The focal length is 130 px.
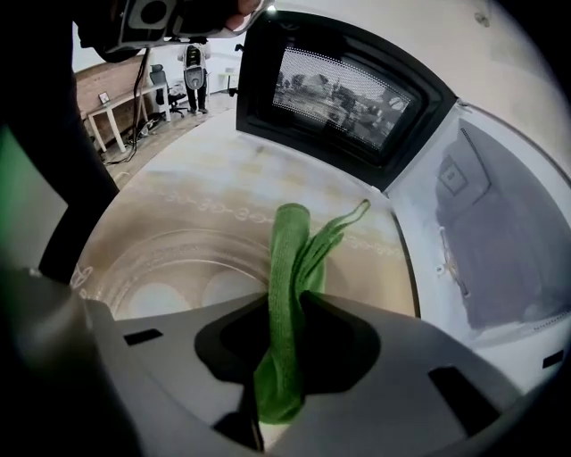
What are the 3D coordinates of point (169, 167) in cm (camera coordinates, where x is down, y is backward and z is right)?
(-9.7, -16.7, -19.1)

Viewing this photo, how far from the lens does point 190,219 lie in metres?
0.135

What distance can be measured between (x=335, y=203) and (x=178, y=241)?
0.216 m

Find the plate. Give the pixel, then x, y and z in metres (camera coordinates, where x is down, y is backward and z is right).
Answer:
[169,277], at (0.047, -0.098, -0.110)

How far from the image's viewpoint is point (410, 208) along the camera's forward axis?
197 mm

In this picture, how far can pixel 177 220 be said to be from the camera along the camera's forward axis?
0.423 feet

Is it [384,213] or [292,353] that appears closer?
[292,353]

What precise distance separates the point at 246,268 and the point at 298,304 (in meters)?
0.062

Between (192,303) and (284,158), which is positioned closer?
(192,303)

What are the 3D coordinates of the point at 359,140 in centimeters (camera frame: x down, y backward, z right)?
(-15.6, -20.3, 12.9)

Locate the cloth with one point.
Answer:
(290,260)

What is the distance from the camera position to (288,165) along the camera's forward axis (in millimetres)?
234

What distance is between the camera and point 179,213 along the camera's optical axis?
5.28 inches

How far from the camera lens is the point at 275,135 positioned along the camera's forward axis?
23.4 cm

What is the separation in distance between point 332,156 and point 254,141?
0.543 ft

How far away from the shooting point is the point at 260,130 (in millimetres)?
233

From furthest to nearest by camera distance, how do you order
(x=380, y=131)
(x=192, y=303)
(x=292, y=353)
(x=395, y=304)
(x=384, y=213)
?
(x=384, y=213) → (x=380, y=131) → (x=395, y=304) → (x=192, y=303) → (x=292, y=353)

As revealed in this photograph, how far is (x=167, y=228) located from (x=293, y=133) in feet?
0.821

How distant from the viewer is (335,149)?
22.1 cm
